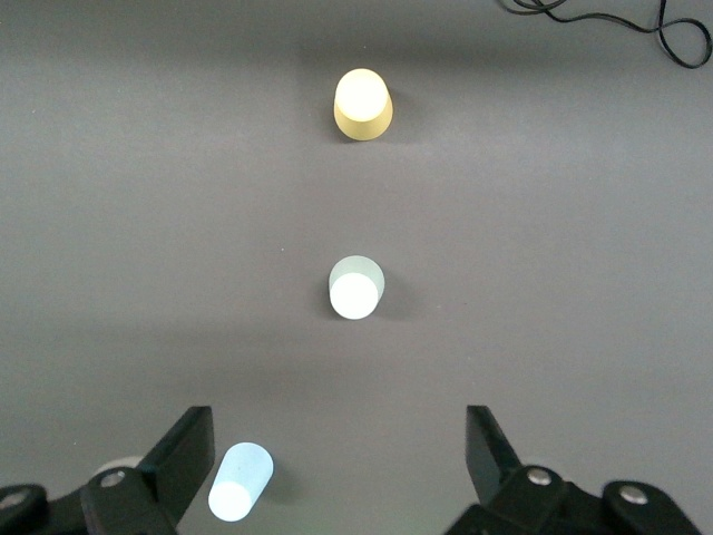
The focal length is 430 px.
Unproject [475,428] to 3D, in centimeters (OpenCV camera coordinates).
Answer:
(3.7, 5.1, 13.7)

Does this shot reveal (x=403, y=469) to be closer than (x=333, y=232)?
No

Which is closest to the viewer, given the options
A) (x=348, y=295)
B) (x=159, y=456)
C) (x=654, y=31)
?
(x=159, y=456)

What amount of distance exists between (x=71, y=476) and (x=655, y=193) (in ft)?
3.063

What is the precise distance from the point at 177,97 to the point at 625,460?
2.657 feet

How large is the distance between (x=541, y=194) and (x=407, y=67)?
0.242 meters

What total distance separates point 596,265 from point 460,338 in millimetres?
208

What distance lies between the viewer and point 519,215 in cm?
57.5

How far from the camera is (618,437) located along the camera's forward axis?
62.0cm

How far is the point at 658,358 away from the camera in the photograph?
60.0 centimetres

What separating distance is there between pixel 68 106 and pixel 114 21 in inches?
4.95

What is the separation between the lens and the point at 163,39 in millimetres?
551

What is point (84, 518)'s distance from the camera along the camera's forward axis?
0.097 meters

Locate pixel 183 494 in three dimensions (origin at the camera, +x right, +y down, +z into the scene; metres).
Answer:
(-0.053, 0.068, 0.128)

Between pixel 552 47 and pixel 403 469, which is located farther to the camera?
pixel 403 469

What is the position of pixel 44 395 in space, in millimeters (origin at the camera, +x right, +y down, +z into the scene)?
(-468, 187, 633)

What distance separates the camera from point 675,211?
1.862ft

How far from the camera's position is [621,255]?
0.579 meters

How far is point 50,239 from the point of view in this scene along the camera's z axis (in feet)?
1.954

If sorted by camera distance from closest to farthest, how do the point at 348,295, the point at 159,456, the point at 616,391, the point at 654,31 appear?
the point at 159,456, the point at 348,295, the point at 654,31, the point at 616,391

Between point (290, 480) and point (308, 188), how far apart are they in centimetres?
43.3

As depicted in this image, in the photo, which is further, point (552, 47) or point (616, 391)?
point (616, 391)

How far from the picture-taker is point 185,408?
0.630m
